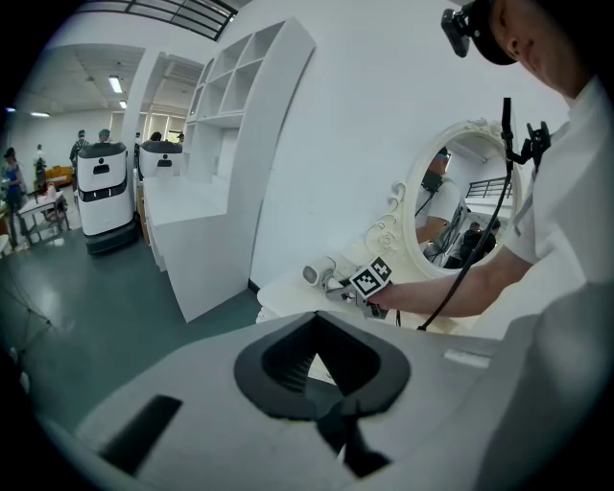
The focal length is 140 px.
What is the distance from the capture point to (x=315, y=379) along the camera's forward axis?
1.259 ft

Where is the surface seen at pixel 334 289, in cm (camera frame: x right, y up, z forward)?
(7.8, -14.0, 43.6)

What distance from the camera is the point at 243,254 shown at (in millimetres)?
1025

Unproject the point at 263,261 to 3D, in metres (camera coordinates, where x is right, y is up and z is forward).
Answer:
(-0.352, -0.131, 1.076)

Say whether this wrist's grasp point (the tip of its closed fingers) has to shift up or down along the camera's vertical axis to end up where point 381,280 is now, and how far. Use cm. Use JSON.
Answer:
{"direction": "down", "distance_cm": 2.8}

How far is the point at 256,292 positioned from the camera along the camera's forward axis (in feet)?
4.100

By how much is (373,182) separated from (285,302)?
576 mm

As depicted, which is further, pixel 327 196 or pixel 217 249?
pixel 217 249

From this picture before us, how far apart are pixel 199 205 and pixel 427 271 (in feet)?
3.906

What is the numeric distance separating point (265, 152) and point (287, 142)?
0.461 feet

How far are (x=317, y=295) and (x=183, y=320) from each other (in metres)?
1.088

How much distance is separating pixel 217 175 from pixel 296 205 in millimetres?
957

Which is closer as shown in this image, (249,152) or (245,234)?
(249,152)

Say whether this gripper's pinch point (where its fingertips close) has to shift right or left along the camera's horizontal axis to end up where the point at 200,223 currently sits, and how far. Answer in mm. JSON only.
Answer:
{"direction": "left", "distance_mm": 557}

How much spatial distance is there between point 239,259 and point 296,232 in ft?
1.689

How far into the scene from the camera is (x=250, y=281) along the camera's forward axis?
1.261 m

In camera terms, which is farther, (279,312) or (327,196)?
(327,196)

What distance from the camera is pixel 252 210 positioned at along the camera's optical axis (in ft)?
2.941

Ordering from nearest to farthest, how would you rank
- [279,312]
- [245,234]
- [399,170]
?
1. [279,312]
2. [399,170]
3. [245,234]

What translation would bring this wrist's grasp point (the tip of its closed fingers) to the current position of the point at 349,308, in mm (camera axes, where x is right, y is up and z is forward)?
(121, -151, 321)

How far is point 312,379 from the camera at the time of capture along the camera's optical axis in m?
0.389

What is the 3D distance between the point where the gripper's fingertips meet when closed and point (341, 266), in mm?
472

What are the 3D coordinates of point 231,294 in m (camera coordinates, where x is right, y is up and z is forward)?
(-0.672, -0.440, 1.131)

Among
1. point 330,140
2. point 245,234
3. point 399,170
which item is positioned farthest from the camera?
point 245,234

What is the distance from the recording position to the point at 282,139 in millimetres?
740

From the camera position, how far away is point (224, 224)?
0.759 m

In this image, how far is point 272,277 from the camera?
106.4 centimetres
